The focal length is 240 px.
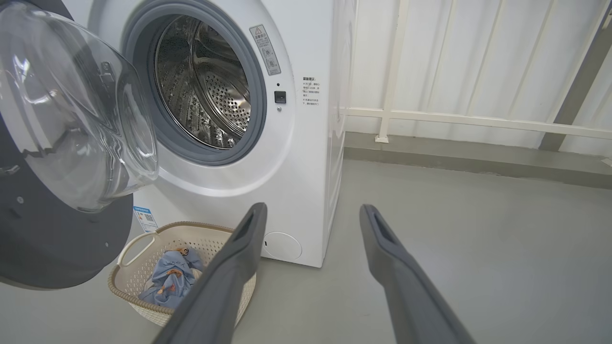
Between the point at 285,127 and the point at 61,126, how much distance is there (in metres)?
0.316

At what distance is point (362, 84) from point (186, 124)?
2.889 ft

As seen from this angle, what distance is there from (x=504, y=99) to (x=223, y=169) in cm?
127.6

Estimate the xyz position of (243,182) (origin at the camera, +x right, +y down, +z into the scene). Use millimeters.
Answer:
(-144, 28, 556)

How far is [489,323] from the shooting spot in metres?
0.510

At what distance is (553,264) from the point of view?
0.640 metres

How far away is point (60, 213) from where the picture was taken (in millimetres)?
250

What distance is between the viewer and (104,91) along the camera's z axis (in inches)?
12.13

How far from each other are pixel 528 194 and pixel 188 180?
4.181ft

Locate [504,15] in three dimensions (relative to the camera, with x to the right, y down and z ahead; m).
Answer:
(0.817, -0.639, 0.928)

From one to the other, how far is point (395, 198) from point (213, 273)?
3.161 feet

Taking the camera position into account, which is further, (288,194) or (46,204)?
(288,194)

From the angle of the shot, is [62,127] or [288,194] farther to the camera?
[288,194]

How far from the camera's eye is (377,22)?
104.5 centimetres

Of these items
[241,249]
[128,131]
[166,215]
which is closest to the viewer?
[241,249]

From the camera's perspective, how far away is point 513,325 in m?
0.503

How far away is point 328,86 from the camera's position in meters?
0.393

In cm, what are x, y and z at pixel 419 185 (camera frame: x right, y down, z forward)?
(49.5, 6.5, 102.9)

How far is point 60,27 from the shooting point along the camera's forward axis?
245mm

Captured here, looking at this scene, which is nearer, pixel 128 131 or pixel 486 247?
pixel 128 131

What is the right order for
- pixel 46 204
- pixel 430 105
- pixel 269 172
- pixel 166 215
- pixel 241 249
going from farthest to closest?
pixel 430 105
pixel 166 215
pixel 269 172
pixel 46 204
pixel 241 249

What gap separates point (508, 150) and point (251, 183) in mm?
1331

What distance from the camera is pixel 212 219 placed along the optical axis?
2.043 ft
